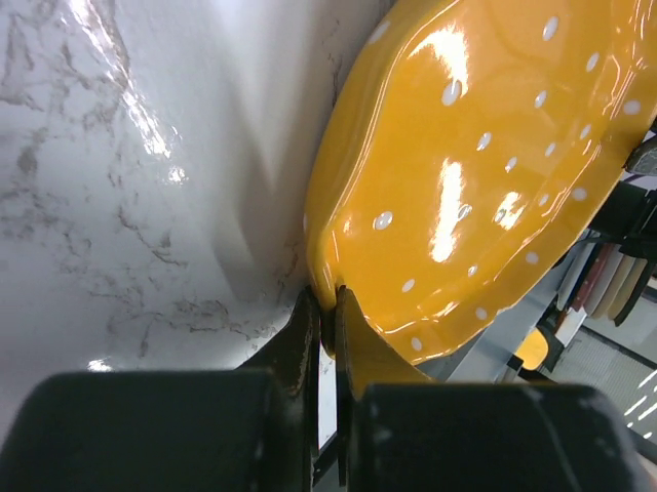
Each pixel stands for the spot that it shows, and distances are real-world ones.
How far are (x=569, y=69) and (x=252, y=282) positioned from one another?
15.7cm

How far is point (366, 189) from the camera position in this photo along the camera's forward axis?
0.430 ft

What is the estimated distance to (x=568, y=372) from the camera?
13.724 ft

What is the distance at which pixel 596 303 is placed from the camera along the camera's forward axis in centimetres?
83.7

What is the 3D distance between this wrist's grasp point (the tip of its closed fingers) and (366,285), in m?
0.019

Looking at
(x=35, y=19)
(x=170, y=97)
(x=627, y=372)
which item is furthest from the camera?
(x=627, y=372)

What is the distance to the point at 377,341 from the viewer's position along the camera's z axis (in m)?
0.093

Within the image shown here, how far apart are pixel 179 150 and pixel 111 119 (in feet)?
0.050

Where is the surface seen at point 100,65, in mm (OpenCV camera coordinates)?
(-41, -32, 69)

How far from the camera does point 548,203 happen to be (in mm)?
220

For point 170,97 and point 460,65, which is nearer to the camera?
point 170,97

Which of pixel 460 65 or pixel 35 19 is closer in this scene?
pixel 35 19

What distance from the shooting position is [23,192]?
0.069 meters

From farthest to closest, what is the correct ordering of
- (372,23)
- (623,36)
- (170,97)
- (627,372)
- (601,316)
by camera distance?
1. (627,372)
2. (601,316)
3. (623,36)
4. (372,23)
5. (170,97)

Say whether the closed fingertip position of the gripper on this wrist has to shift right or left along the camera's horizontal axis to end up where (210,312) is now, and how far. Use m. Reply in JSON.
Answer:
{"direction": "left", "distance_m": 0.035}

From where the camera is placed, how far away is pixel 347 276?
14.8 cm

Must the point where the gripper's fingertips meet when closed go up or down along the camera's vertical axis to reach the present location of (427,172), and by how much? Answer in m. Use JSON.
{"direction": "up", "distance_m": 0.046}

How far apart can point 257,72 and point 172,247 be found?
0.152ft

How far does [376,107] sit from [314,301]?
0.201 ft

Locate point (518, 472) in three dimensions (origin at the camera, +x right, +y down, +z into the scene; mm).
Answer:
(13, 16, 29)

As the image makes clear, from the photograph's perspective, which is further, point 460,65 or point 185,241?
point 460,65

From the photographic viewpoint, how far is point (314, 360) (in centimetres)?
8.3

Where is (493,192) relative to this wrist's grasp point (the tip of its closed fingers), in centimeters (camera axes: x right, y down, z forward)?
(7.4, -4.4, 3.4)

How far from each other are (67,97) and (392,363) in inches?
3.01

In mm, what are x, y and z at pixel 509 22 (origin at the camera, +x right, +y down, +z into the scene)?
(57, -74, 130)

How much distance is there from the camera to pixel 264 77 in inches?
3.73

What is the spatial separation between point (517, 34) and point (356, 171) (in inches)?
3.25
